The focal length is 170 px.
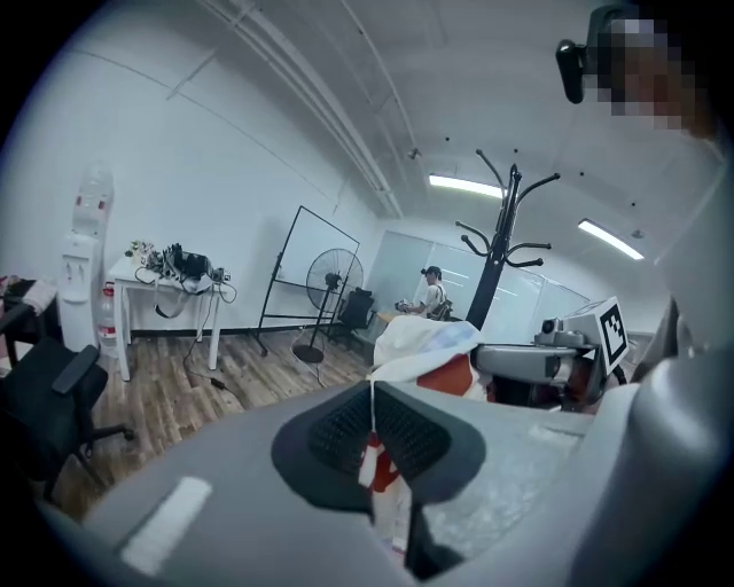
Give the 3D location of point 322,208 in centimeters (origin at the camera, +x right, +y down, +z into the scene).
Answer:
(-66.5, -130.5, 230.6)

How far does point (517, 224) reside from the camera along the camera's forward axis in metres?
2.388

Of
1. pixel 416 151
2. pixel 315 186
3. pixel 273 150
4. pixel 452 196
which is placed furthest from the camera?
pixel 452 196

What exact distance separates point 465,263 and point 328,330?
270.4 cm

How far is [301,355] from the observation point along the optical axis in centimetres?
198.4

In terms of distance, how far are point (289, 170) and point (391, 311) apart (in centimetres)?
283.2

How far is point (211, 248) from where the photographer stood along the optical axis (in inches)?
50.97

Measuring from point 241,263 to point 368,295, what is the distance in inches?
92.67

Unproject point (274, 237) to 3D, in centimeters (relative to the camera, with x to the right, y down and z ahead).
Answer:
(-112.8, -71.8, 186.7)

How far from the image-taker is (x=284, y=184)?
1.682 m

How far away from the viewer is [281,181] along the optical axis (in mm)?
1635

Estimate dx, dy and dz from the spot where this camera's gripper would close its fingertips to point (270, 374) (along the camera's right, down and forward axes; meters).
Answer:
(-0.961, 0.693, 1.350)

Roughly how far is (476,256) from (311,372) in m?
3.178

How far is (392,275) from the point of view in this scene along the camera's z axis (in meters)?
3.421

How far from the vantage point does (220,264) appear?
143.1 centimetres

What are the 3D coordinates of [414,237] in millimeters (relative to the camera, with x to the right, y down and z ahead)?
(921, -1195, 3289)

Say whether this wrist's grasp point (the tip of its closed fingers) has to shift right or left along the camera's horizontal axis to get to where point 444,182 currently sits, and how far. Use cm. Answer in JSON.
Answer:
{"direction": "right", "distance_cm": 102.7}

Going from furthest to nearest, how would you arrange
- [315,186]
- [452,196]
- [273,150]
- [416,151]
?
[452,196] > [315,186] > [416,151] > [273,150]

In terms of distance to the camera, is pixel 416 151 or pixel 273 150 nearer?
pixel 273 150

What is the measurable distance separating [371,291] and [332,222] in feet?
5.102

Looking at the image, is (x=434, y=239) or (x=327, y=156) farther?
(x=434, y=239)

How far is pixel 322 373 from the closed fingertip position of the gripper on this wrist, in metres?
1.997

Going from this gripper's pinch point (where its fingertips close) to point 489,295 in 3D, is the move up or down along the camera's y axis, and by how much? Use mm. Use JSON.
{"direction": "up", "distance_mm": 60}

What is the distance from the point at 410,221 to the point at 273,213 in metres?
2.602

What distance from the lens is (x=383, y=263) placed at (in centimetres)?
353.3

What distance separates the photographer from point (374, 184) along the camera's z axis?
2.438m

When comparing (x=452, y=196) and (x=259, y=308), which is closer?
(x=259, y=308)
